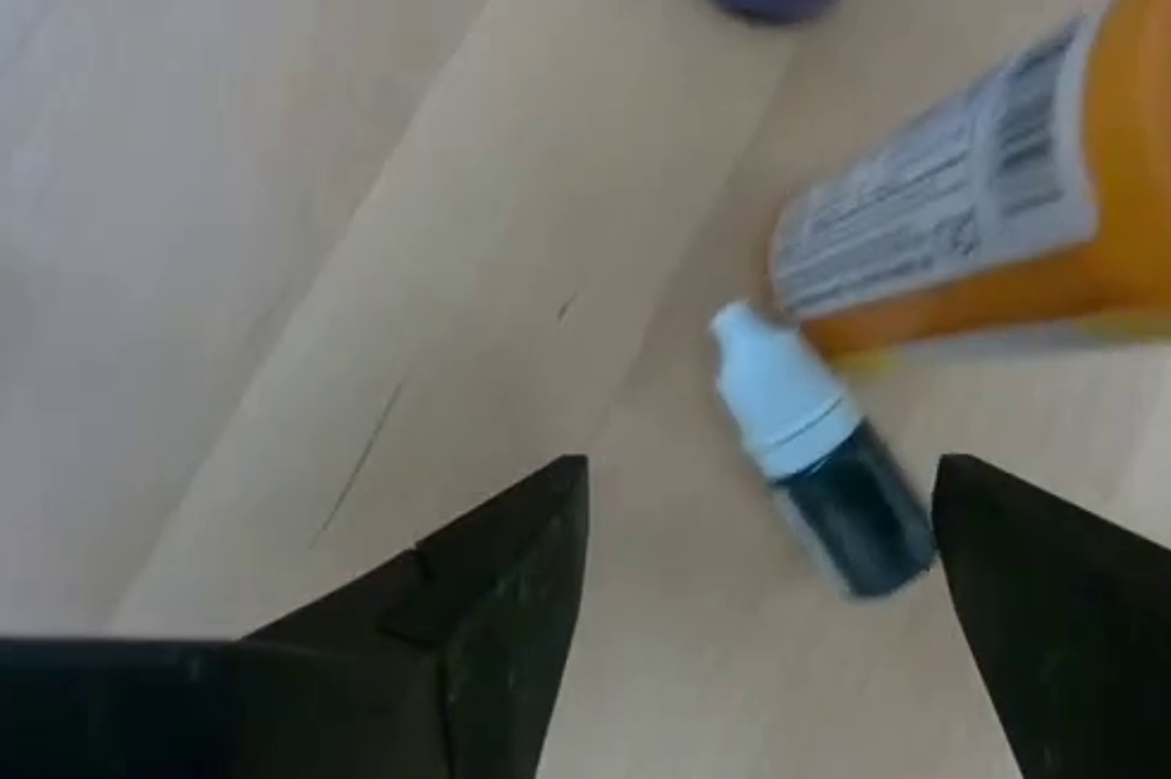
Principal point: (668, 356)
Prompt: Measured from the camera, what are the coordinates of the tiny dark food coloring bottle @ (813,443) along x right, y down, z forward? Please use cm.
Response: (2.1, 1.3, 11.4)

